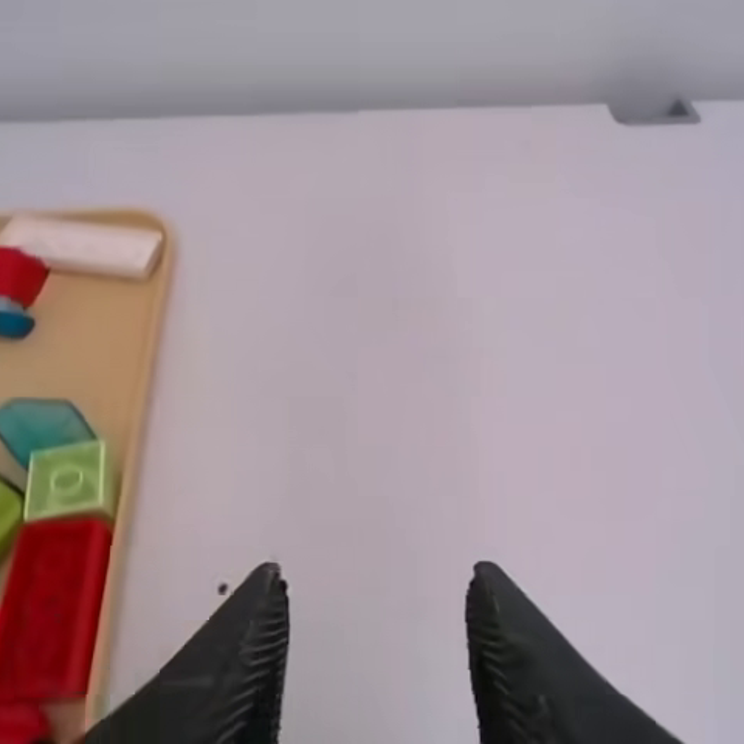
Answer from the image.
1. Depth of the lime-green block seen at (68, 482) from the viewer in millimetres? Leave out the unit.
256
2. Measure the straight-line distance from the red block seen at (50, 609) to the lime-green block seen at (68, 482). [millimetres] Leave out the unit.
53
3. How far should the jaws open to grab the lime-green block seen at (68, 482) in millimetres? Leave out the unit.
35
